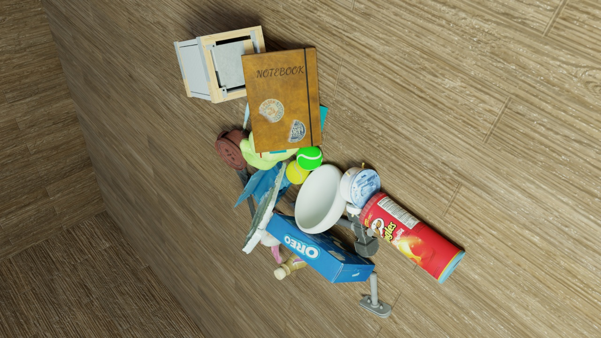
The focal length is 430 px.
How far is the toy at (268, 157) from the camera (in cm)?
111.7
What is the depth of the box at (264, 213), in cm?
112.3
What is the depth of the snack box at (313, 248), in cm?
111.2
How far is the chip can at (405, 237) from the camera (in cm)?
91.8
